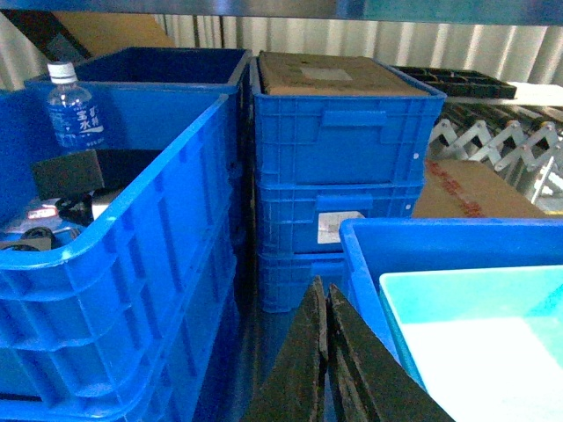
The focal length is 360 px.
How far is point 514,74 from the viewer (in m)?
1.600

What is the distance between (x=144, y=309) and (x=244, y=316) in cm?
49.2

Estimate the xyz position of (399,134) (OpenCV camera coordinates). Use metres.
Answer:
(0.189, -0.146, 0.607)

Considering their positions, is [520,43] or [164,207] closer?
[164,207]

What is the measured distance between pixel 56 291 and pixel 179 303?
17.6cm

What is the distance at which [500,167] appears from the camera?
3.797 ft

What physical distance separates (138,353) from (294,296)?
49.4cm

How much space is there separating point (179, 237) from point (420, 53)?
1573 millimetres

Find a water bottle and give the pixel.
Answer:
(71,109)

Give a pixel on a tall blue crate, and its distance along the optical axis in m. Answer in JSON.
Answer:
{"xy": [133, 291], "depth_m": 0.288}

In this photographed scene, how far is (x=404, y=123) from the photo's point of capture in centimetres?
59.7

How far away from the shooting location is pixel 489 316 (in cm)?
55.7

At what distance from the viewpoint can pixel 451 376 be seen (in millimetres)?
480

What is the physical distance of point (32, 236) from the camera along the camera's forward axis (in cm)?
45.1

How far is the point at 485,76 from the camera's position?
132.0 cm

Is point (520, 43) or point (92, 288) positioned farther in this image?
point (520, 43)

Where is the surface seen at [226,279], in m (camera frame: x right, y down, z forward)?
(-0.112, 0.107, 0.637)

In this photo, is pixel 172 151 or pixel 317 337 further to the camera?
pixel 172 151

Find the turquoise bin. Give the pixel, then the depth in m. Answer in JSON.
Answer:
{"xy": [479, 338], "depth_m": 0.530}

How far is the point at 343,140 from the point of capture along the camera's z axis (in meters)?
0.599
